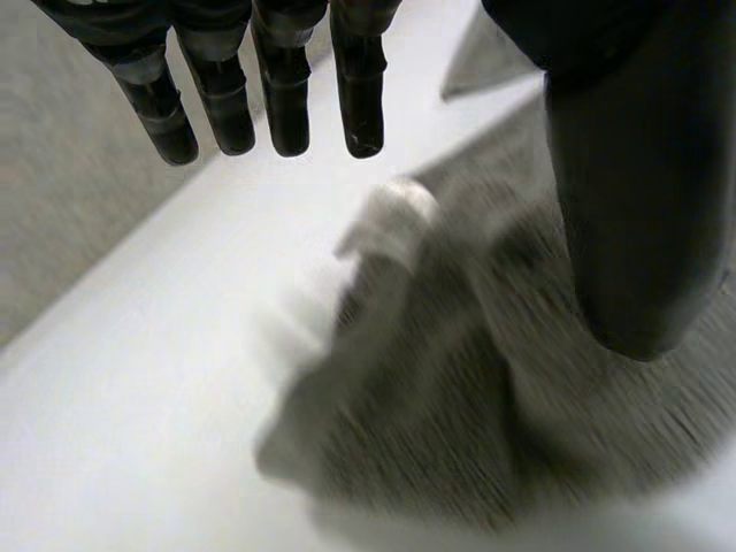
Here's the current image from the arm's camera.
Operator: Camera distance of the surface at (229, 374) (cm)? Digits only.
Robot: 30.1
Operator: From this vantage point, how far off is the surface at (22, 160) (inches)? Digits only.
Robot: 22.2
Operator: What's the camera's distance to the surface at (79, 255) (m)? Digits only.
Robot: 0.629
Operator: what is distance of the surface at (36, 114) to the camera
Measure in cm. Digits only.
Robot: 56.0
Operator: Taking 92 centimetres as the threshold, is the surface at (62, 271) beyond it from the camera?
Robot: no
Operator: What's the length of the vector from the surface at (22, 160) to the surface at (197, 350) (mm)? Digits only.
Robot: 434
